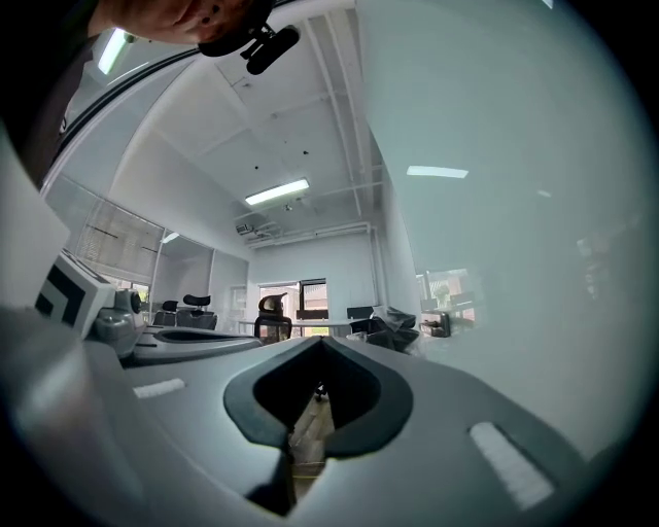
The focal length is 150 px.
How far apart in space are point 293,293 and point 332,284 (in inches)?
45.20

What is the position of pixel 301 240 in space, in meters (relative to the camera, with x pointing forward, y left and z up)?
(4.257, 0.716, 0.560)

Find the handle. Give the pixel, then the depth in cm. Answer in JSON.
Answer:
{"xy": [437, 323], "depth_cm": 39.8}

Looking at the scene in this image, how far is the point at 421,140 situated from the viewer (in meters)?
0.356

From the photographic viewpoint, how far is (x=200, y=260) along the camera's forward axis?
2.867 meters

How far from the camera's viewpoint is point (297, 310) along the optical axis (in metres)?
3.872

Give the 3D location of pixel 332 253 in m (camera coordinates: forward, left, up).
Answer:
(3.948, -0.128, 0.173)

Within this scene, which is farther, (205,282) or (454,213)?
(205,282)

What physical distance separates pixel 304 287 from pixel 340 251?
4.461 ft

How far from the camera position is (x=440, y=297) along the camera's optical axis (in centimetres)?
40.3

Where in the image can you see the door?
[514, 257]

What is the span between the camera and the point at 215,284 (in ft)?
10.383

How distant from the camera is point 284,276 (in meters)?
4.201

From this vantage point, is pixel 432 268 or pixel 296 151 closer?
pixel 432 268

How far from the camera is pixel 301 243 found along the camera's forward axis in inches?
168.08

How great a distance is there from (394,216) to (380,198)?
135.0 centimetres

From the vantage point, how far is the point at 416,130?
1.189 ft

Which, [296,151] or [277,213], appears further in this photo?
[277,213]

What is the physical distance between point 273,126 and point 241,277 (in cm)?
365.8
